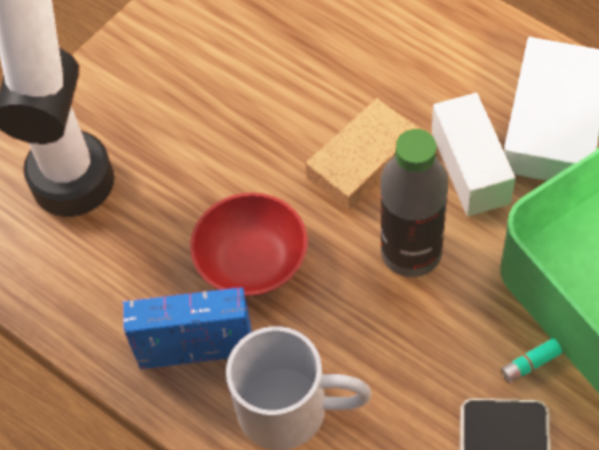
| pixel 309,24 to the battery at 530,360 depth separation | 20 cm |
| the box at 185,327 to the bowl at 249,243 straight line | 13 cm |
| pixel 260,336 z-depth | 94 cm |
